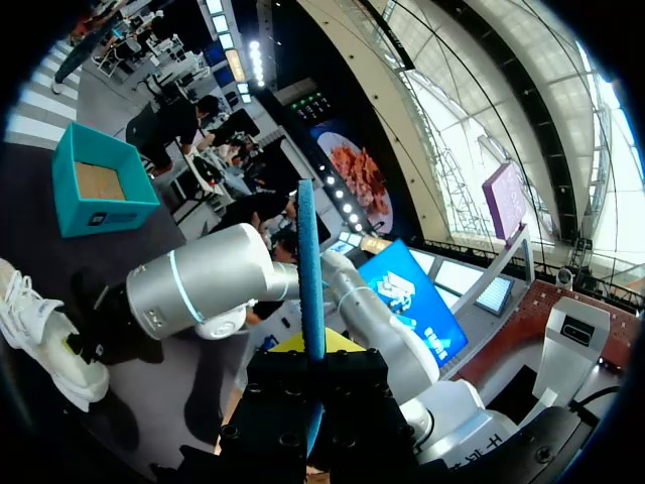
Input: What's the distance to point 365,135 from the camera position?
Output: 535.8 centimetres
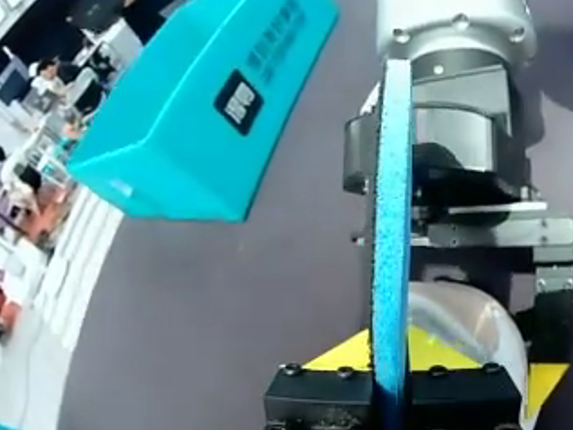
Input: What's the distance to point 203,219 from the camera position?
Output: 45.9 centimetres
